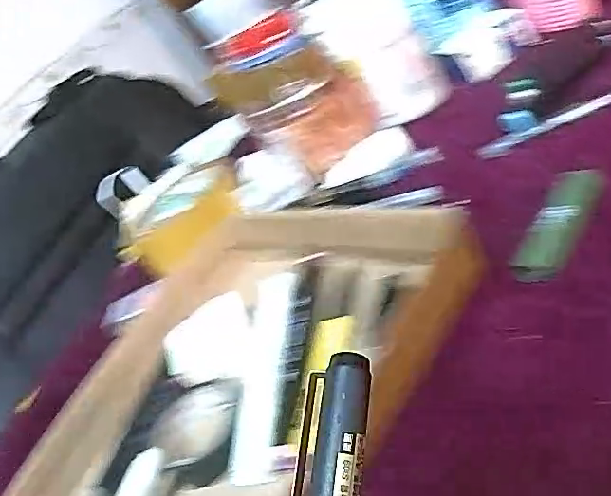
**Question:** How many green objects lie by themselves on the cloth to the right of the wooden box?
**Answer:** One

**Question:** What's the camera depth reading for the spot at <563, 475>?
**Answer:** Approx. 19.0 cm

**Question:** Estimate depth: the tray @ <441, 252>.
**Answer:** Approx. 26.1 cm

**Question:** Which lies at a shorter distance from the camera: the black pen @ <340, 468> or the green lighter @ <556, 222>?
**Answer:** The black pen

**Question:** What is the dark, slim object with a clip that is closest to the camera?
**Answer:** It is a pen with its clip showing.

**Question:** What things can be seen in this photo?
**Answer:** A wooden box, a dark pen, a green object, a yellow container, some tubs and a purple cloth

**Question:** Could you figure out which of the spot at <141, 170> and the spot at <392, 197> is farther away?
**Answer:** The spot at <141, 170>

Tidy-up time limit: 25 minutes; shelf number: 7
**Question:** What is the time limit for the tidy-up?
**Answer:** The time limit for the tidy-up is 25 minutes.

